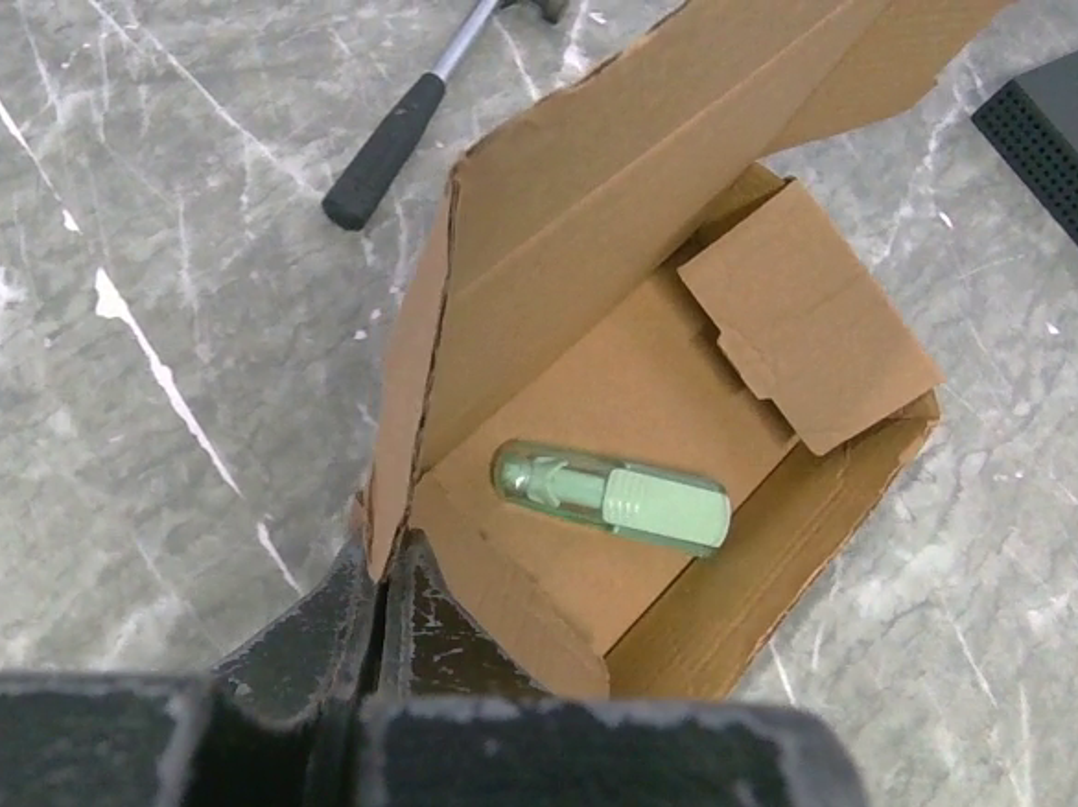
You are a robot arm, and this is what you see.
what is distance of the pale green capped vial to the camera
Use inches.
about 10.4 inches
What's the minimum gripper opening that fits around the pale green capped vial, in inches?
about 1.0 inches
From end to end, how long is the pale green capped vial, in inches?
about 3.3 inches
